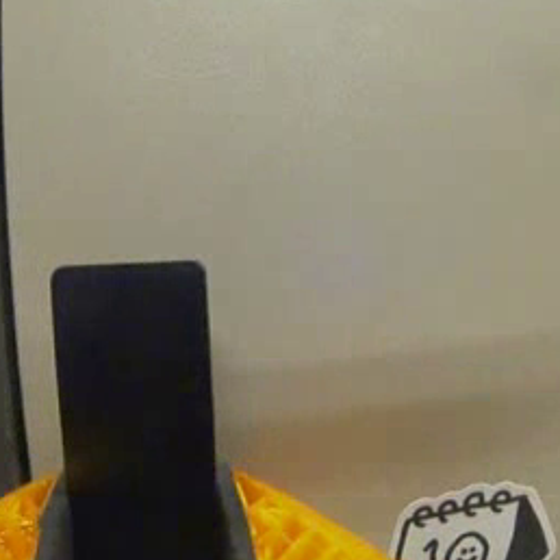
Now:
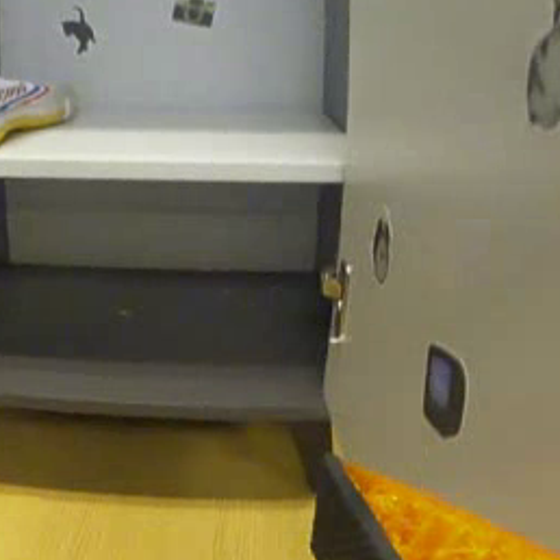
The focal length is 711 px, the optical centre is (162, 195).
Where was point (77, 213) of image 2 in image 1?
out of view
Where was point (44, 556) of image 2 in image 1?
out of view
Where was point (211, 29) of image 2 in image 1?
hidden
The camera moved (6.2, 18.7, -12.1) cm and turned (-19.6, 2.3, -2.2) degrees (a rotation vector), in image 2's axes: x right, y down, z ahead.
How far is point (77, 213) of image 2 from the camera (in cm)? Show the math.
Match in image 1: out of view, so can't triangulate
Depth: about 74.9 cm
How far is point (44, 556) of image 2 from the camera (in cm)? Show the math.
Match in image 1: out of view, so can't triangulate
Depth: about 42.9 cm
